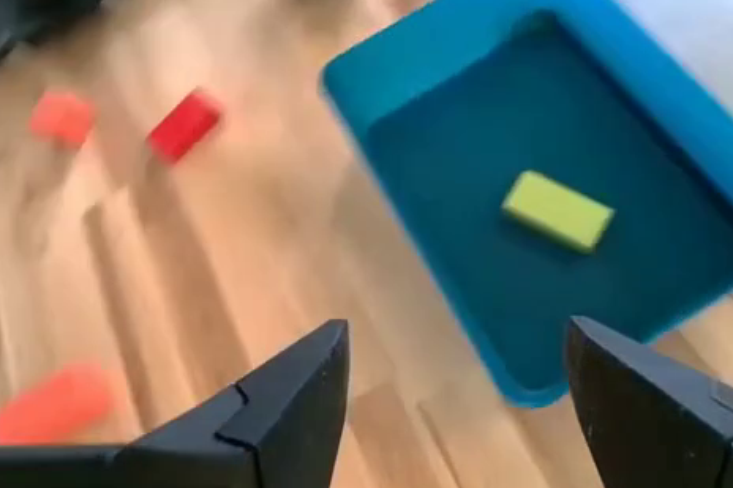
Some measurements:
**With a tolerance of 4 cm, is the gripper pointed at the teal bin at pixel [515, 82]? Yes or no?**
no

